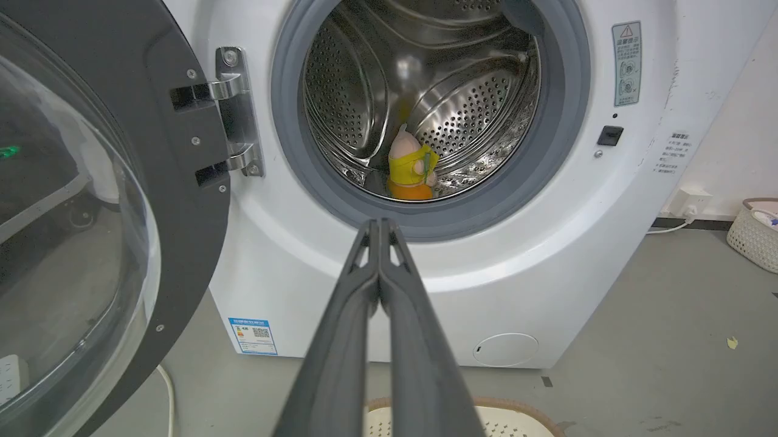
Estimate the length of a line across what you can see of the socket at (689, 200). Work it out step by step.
Physical size ≈ 10.4 cm
Edges: (680, 217), (697, 189)
Apparent size = √((697 − 680)² + (217 − 189)²) = 33 px
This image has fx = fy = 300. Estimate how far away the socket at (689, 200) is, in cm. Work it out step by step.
Distance from the camera = focal length × physical size ÷ apparent size = 300 × 10.4 ÷ 33 = 94.5 cm
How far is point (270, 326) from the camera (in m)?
0.508
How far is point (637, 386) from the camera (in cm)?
56.5
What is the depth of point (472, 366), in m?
0.592
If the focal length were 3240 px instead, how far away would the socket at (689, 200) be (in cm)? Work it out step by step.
Distance from the camera = focal length × physical size ÷ apparent size = 3240 × 10.4 ÷ 33 = 1021.1 cm
